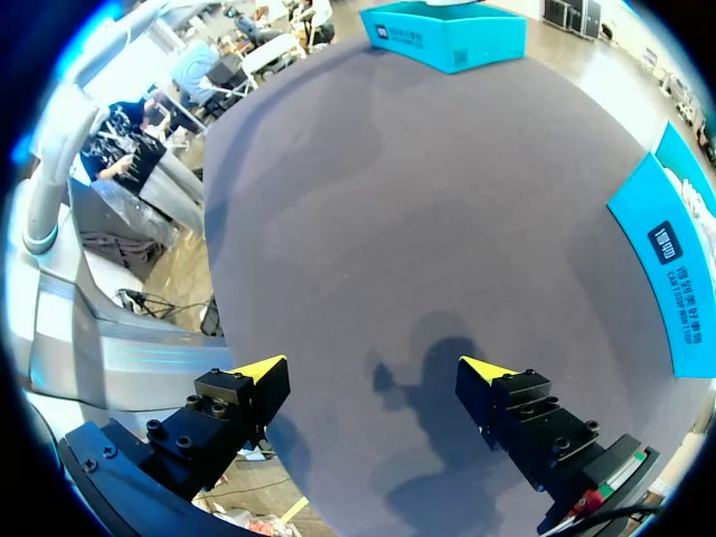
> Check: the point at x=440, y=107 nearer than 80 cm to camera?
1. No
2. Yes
2. Yes
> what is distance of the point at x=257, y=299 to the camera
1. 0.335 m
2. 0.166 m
1. 0.335 m
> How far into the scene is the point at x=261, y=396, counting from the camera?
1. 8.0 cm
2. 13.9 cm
1. 8.0 cm
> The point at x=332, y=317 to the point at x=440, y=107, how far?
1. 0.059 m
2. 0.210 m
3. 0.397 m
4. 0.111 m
3. 0.397 m
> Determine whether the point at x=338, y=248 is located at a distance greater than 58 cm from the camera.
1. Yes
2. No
2. No
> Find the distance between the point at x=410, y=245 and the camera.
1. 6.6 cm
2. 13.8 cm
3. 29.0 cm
3. 29.0 cm
